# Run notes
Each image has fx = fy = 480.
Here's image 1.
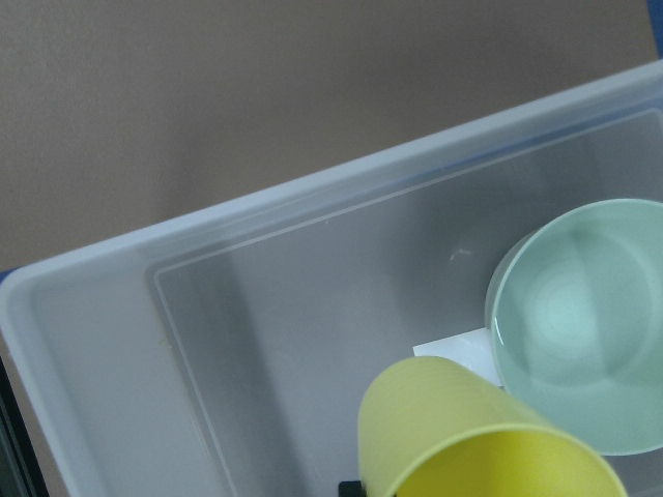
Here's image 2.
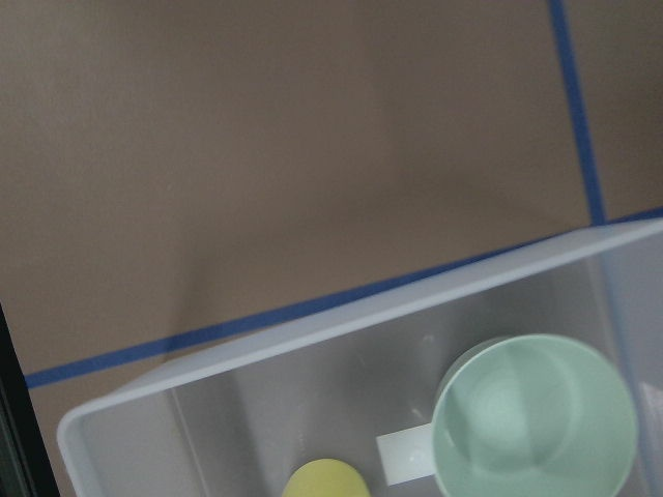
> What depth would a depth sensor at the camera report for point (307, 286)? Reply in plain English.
Close to 35.8cm.
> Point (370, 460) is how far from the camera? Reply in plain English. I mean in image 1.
15.2cm, roughly.
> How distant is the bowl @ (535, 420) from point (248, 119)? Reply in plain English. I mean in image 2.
Estimated: 30.5cm.
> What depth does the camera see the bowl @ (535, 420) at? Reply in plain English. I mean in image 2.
35.0cm from the camera.
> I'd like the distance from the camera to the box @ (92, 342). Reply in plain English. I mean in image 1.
It's 26.4cm away.
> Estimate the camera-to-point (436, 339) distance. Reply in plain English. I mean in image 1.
Its depth is about 26.5cm.
